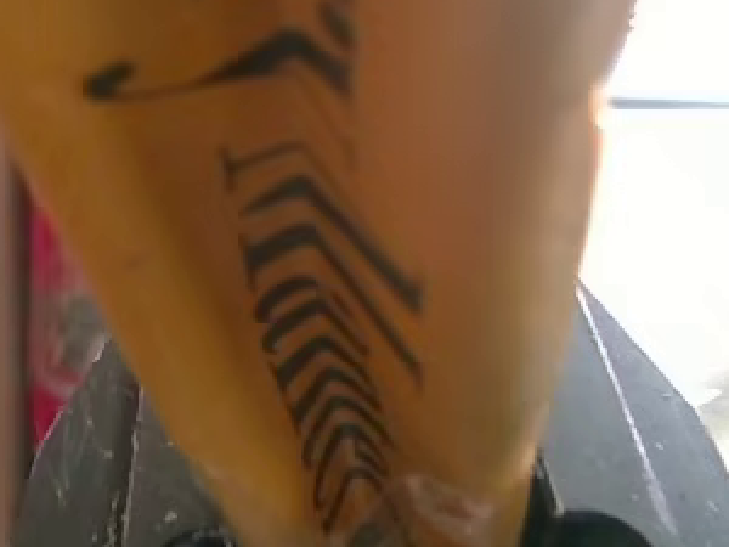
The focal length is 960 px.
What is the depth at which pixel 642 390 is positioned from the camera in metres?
0.078

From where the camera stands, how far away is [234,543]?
64 mm

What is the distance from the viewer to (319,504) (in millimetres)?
63

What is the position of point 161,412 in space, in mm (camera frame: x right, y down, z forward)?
(-13, 9, 60)

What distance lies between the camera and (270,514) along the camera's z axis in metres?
0.063

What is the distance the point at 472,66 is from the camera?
0.154ft

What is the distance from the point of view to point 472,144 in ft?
0.164

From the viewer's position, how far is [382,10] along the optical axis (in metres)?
0.045

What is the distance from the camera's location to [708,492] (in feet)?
0.236

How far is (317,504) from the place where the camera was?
0.206 ft
